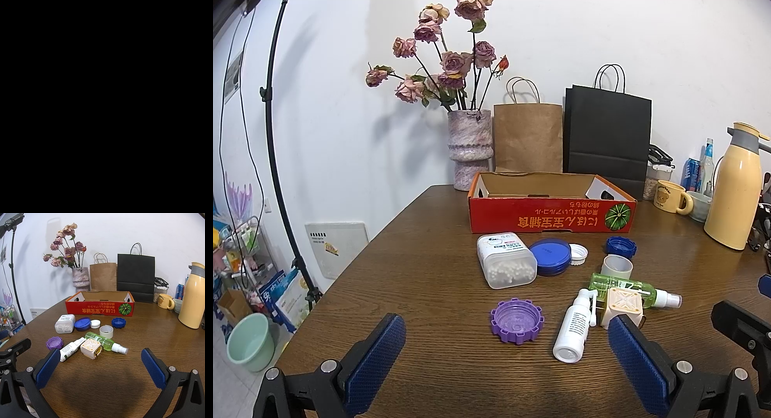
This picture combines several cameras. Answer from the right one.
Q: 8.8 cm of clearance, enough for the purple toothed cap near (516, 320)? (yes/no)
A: yes
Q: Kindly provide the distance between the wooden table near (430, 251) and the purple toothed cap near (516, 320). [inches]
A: Approximately 8 in.
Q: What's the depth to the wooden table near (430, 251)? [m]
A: Maybe 0.38 m.
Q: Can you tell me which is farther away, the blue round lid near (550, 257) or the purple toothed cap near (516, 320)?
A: That's the blue round lid.
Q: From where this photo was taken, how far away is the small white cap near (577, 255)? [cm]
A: Its depth is about 35 cm.
